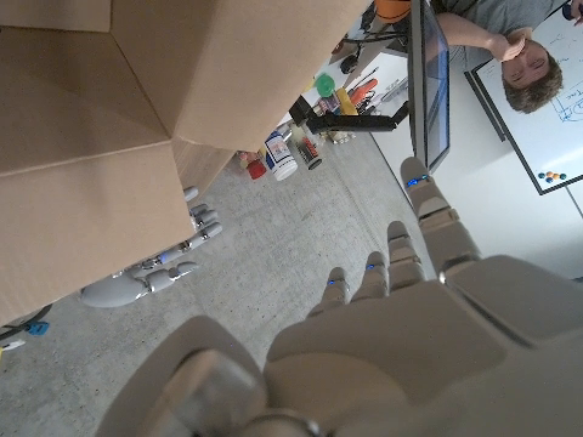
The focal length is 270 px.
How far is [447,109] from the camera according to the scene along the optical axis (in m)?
1.109

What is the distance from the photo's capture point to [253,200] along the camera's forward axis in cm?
123.2

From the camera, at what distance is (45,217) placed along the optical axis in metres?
0.225

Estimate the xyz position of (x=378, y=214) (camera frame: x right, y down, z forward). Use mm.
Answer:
(620, -24, 1919)

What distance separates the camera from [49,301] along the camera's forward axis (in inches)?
9.01

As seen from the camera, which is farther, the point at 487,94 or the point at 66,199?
the point at 487,94

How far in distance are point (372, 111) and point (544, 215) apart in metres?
1.308

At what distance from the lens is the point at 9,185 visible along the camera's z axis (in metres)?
0.210

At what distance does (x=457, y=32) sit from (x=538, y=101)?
0.479 m

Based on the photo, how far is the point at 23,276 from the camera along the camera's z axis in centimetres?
21.7

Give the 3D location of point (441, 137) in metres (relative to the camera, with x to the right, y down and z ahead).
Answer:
(0.506, -0.248, 0.917)

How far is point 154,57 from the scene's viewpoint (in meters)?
0.266

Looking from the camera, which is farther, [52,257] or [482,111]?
[482,111]

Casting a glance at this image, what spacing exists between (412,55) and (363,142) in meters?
1.634

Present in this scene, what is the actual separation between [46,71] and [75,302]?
0.664 meters

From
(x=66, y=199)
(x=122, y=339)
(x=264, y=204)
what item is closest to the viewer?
(x=66, y=199)

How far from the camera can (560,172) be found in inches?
59.71

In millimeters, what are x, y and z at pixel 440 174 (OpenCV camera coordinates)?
(1132, -305, 2057)

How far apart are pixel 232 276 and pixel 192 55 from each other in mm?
868

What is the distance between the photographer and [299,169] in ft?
5.053

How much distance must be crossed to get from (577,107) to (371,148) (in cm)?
117.3

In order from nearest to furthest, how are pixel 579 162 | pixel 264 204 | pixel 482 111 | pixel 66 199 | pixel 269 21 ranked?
pixel 269 21, pixel 66 199, pixel 264 204, pixel 579 162, pixel 482 111

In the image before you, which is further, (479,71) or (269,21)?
(479,71)
